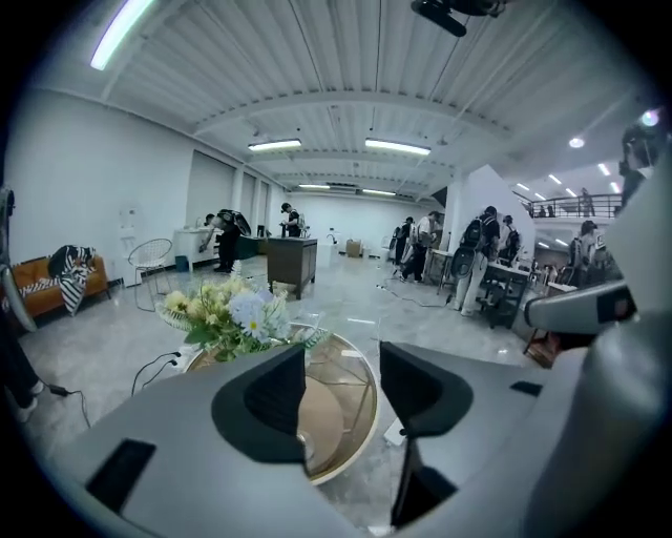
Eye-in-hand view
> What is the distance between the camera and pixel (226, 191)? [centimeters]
339.5 cm.
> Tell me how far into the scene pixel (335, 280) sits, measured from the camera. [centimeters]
289.8 cm.
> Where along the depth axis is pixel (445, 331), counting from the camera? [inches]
58.0 in.
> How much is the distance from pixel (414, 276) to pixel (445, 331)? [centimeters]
219.5 cm.
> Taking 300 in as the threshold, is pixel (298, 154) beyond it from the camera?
Nope.
